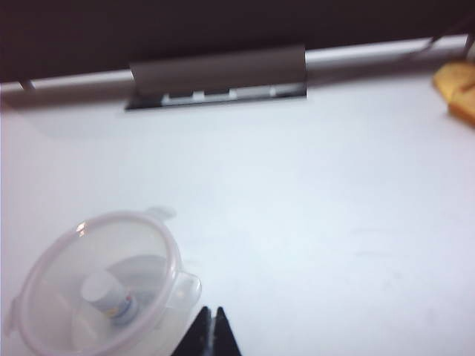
Relative to where the hand is now, is the lid at [97, 290] left or right? Left.
How far is it, along the gripper's heading, from the fingertips to the bottle at [110, 297]? A rough figure will do. 16 centimeters.
How far is it, along the gripper's heading, from the fingertips to the lid at [97, 290]? A rough figure will do. 16 centimeters.
Figure out whether the bottle at [110, 297] lies left or right of the hand. Left.
